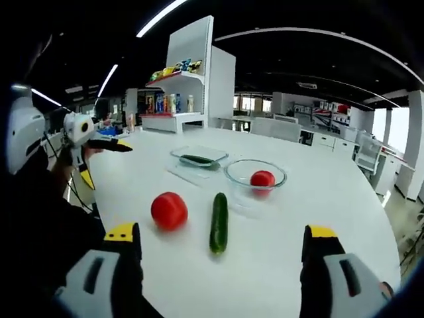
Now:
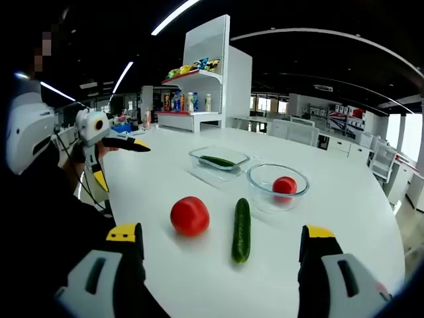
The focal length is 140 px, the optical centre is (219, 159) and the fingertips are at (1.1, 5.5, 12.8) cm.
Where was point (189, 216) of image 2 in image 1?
[168, 210]
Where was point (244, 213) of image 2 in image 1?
[221, 206]
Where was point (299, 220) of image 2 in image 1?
[278, 212]
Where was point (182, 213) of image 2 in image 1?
[161, 208]
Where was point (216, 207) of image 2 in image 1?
[195, 202]
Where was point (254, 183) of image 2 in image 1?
[231, 178]
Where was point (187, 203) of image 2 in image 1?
[165, 198]
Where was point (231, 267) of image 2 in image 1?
[210, 257]
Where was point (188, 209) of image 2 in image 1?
[166, 203]
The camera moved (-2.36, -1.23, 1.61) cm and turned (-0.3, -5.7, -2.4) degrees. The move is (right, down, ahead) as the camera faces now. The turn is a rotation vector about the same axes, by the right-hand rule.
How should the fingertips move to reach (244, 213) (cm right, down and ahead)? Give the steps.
Match in image 1: (221, 206)
Lens distortion: too large to triangulate
Estimated depth ≈ 26.6 cm
Right of the camera ≈ 5.2 cm
Down from the camera ≈ 10.9 cm
Offset = (right, down, depth) - fingertips = (5.2, 10.9, 26.6) - (1.1, 5.5, 12.8) = (4.1, 5.4, 13.8) cm
Would closing now pinch that exact spot? no
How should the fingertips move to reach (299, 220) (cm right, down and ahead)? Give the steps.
Match in image 1: (278, 212)
Lens distortion: too large to triangulate
Estimated depth ≈ 26.8 cm
Right of the camera ≈ 19.0 cm
Down from the camera ≈ 14.5 cm
Offset = (right, down, depth) - fingertips = (19.0, 14.5, 26.8) - (1.1, 5.5, 12.8) = (17.9, 9.0, 14.0) cm
Would closing now pinch that exact spot? no
